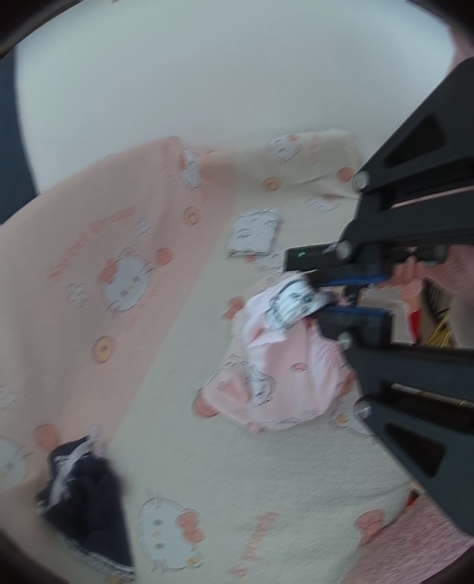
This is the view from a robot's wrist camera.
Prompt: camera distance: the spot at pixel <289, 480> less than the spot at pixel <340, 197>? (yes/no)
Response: yes

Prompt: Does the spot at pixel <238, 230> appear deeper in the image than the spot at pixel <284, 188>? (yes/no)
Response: no

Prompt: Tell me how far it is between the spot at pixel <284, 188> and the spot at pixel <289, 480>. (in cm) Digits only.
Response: 79.8

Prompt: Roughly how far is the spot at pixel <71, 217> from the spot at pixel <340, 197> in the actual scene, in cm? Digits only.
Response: 77.3

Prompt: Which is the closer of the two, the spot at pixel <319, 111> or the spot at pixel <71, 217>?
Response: spot at pixel <71, 217>

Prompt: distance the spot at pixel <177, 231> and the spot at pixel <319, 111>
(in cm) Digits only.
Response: 65.4

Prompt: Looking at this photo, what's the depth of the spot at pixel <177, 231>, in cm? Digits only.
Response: 67.9

